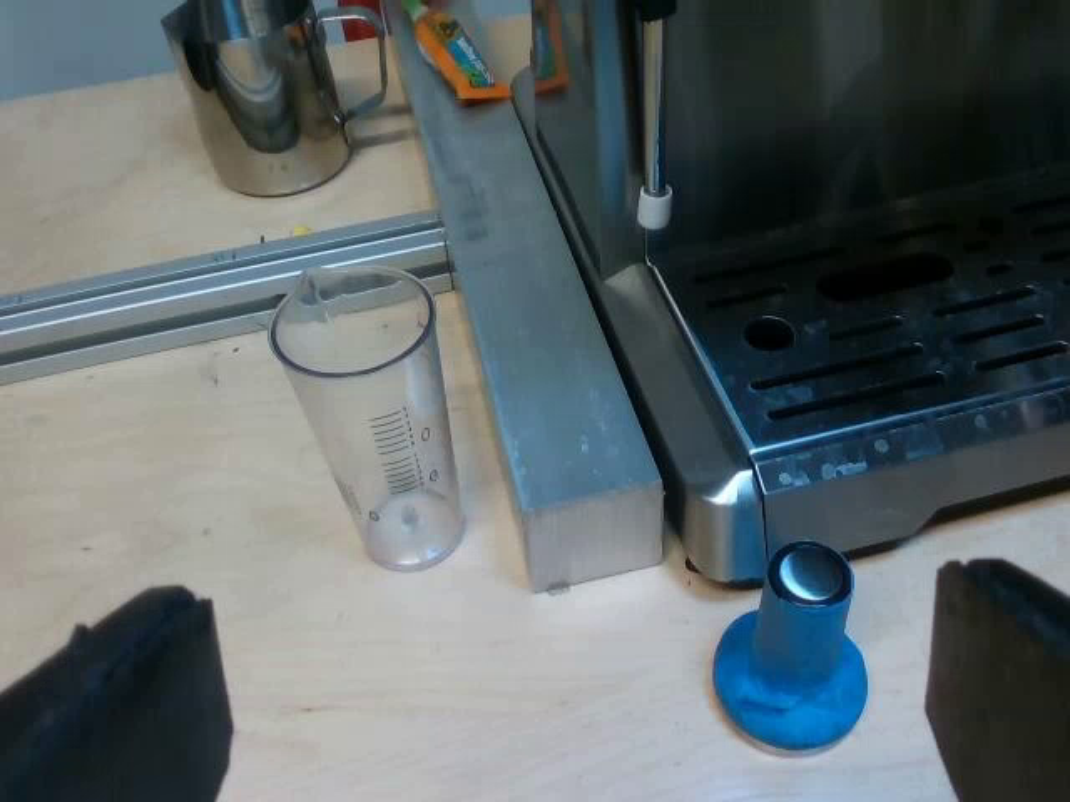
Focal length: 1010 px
From the viewpoint of someone standing in front of the camera but facing away from the lens, on which side, right or left, does the orange packet @ <457, 50> sit relative to the shiny metal jug? -> right
If this scene were split into depth-ordered layers for compositing, would the layer for the orange packet @ <457, 50> sit below the layer for the thin steam wand? -> yes
If a depth map placed the orange packet @ <457, 50> at the distance where the thin steam wand really is, would the mapped distance for the orange packet @ <457, 50> be too low or too high? -> too low
Placing cropped thumbnails of the blue tamper and the thick square aluminium bar side by side in their original left-to-right order, which would be at the left end, the thick square aluminium bar or the blue tamper? -> the thick square aluminium bar
With pixel rows counted downward from the top edge, which has the smaller row number, the thick square aluminium bar or the thin steam wand? -> the thin steam wand
If this photo were rotated a full 360 degrees, would the thin steam wand end up to the left or right of the shiny metal jug? -> right
